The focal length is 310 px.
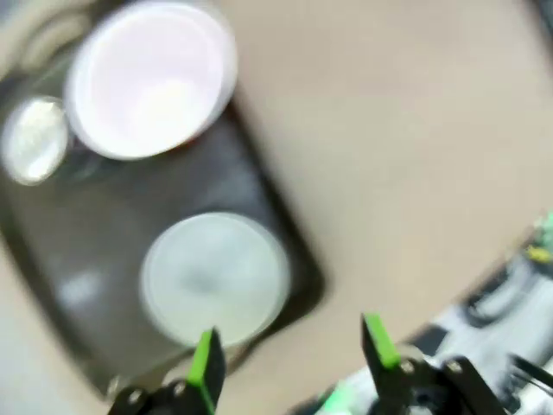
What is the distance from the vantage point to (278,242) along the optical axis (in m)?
0.303

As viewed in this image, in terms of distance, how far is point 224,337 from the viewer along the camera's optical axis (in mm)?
309

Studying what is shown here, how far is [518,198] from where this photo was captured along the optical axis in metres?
0.359

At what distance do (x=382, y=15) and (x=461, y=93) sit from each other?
0.435 ft

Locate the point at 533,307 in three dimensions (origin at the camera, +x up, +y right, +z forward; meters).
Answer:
(-0.219, 0.658, 0.610)

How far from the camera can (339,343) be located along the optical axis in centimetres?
34.3

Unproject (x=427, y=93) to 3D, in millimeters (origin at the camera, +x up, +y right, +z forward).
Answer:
(145, 161, 303)

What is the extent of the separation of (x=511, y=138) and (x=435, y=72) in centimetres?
15.6

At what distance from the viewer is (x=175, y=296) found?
293 mm

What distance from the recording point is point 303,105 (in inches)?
11.19

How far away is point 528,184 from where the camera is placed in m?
0.358

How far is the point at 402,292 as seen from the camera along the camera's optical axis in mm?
348

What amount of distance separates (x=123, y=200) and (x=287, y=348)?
233 mm

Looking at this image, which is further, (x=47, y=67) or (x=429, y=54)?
(x=429, y=54)

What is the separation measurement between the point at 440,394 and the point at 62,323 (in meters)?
0.352

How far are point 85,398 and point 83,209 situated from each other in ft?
0.783

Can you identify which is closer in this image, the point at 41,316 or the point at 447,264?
the point at 41,316

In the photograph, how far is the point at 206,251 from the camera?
0.291m

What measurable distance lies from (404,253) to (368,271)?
48 mm

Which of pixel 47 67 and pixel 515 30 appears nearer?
pixel 47 67

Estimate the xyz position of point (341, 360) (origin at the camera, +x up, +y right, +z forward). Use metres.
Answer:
(-0.165, 0.071, 0.349)
